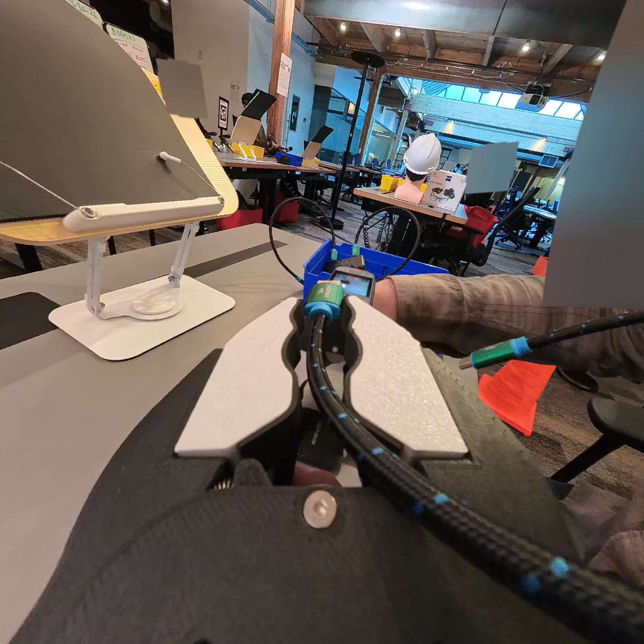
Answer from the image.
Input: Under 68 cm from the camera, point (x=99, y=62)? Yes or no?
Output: Yes.
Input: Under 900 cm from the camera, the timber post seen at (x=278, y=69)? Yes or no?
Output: Yes.
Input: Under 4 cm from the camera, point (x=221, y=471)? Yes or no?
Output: No.
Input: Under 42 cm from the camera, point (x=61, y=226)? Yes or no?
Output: Yes.
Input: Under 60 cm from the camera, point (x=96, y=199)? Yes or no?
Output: Yes.
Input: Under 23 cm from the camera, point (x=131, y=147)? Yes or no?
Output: No.
